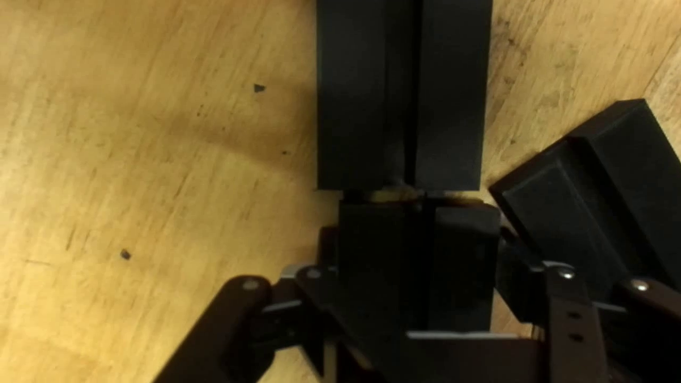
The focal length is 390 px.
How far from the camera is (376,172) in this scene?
0.14m

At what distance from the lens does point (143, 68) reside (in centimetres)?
15.8

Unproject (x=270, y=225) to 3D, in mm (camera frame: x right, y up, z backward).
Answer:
(-31, -14, -169)

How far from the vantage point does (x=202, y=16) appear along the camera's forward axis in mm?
155

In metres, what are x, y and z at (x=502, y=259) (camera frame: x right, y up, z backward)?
(0.061, -0.025, -0.148)

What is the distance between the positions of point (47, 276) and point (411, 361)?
6.75 inches

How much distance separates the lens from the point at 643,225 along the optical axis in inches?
6.13

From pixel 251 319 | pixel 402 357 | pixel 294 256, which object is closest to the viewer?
pixel 402 357

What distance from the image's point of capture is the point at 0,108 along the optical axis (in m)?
0.16

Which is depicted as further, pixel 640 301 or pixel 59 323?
pixel 59 323

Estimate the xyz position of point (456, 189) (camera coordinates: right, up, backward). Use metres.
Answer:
(0.042, 0.002, -0.145)

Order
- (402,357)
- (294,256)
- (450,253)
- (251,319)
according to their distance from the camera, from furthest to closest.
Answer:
(294,256) > (450,253) > (251,319) > (402,357)

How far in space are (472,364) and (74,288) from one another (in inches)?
6.70

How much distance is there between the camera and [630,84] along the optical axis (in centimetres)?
16.1

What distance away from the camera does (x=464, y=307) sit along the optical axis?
0.14 m

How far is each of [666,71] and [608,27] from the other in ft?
0.10

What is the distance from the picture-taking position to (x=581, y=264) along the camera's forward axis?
160 mm

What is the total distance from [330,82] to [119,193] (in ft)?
0.34

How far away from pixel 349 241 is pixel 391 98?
56mm

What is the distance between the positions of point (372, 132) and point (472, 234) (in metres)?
0.05

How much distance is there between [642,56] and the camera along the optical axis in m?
0.16

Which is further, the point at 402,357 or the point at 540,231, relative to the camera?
the point at 540,231
